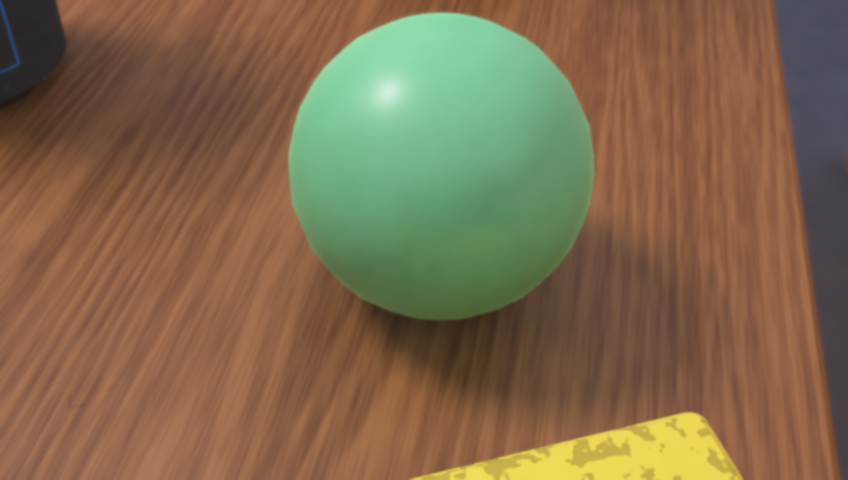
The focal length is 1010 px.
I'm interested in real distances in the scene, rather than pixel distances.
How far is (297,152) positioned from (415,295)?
3.8cm

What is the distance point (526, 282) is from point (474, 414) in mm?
31

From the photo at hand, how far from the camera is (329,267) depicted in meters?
0.213

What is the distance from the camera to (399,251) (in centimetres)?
19.5

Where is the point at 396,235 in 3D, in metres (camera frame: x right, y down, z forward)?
(-0.005, -0.001, 0.194)

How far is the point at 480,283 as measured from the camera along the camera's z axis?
0.658 ft

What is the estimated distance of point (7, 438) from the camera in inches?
8.18

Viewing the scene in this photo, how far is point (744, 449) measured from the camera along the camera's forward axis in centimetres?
20.8

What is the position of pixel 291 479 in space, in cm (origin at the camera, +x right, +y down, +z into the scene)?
(-2.6, 4.8, 20.1)

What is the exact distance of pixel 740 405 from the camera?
0.216 m

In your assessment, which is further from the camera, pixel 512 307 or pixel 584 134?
pixel 512 307

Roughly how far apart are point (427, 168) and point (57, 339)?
0.325 ft

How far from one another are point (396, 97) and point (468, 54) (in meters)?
0.017

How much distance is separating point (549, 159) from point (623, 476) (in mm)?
62

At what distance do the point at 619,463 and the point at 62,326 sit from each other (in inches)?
5.16

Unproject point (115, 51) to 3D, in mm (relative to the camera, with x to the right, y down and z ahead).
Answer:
(-98, -60, 319)

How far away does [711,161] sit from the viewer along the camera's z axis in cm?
28.0

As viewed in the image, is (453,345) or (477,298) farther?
(453,345)

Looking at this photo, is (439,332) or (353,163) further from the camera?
(439,332)

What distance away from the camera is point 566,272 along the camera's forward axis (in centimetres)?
24.6

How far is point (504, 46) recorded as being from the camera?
0.201 m
